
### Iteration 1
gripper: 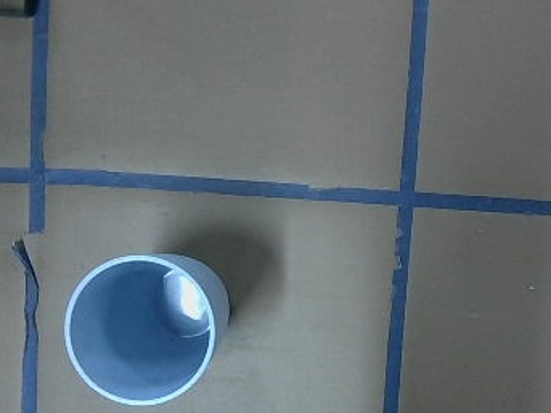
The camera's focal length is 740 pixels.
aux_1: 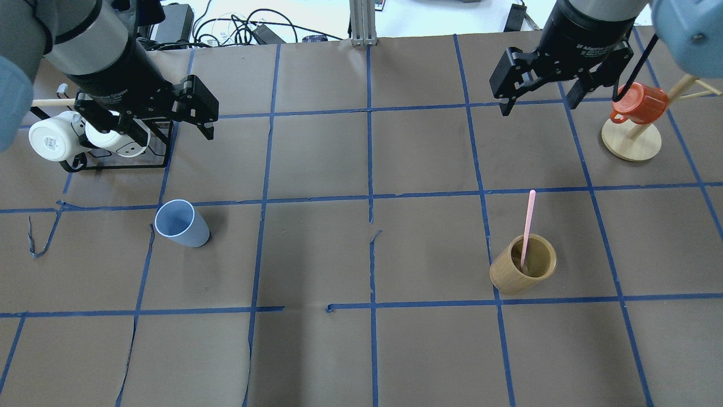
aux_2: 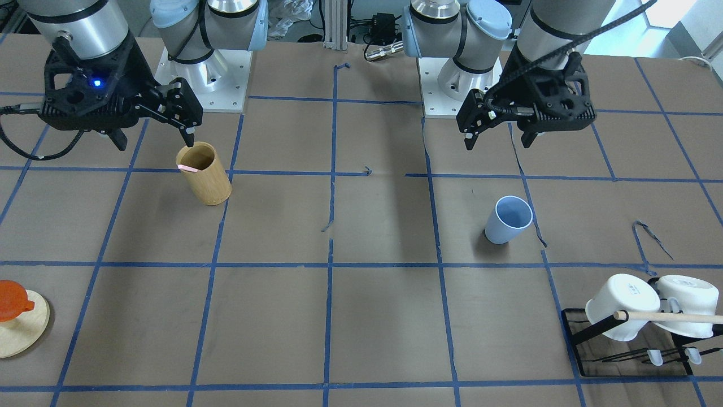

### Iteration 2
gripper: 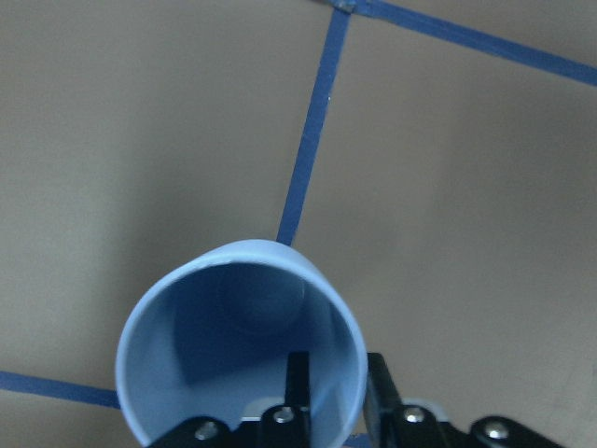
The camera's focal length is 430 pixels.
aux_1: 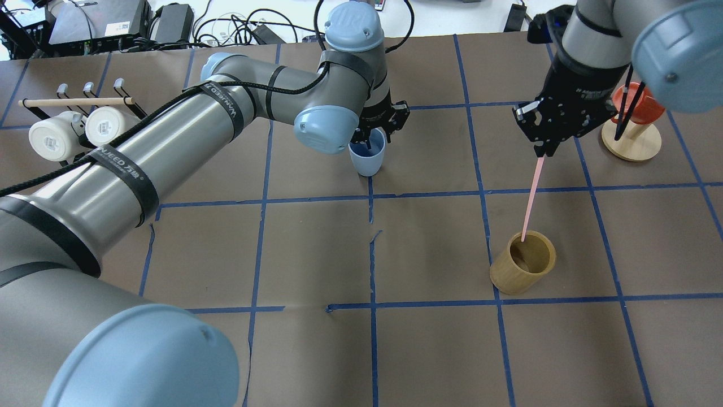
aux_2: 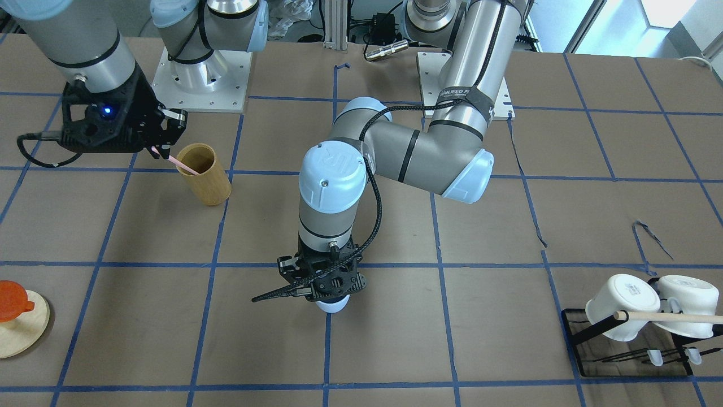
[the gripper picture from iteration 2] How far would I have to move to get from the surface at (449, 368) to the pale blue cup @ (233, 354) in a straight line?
13.5 centimetres

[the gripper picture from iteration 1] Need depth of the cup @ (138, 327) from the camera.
46.1 centimetres

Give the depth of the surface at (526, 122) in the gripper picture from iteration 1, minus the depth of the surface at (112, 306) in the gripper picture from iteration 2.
21.3 centimetres

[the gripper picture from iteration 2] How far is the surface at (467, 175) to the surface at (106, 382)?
23.9 centimetres

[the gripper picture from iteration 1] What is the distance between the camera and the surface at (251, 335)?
48.1 centimetres

